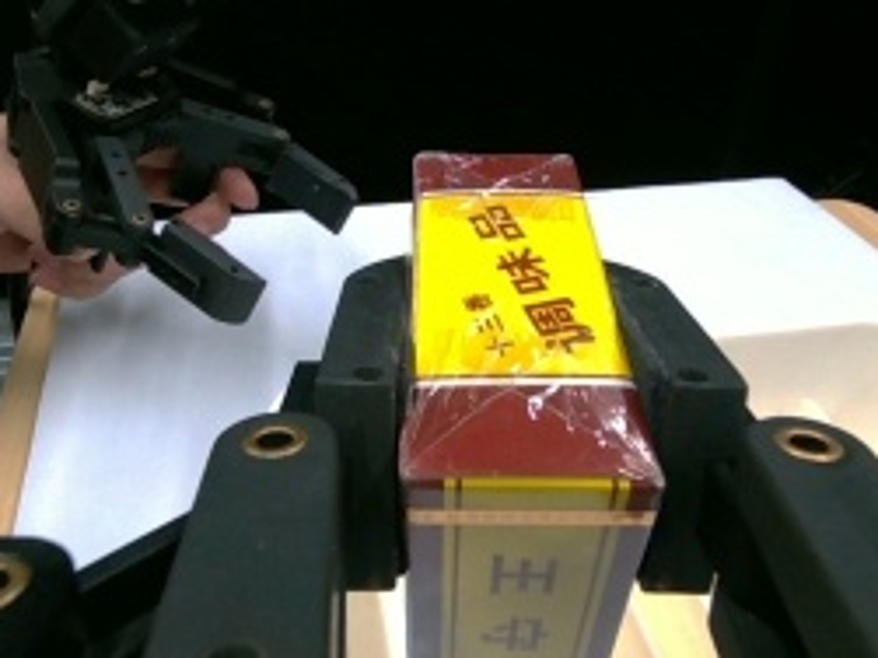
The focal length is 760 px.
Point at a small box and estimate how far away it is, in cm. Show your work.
Position in the image: (533, 481)
Edges: (400, 435), (648, 435)
Size in pixels = 648 - 400 = 248 px
Physical size ≈ 2.4 cm
Depth = focal length · physical size / size in pixels = 760 · 2.4 / 248 = 7.4 cm
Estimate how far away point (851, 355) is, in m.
0.277
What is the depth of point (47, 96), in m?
0.263
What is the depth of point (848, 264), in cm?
48.0
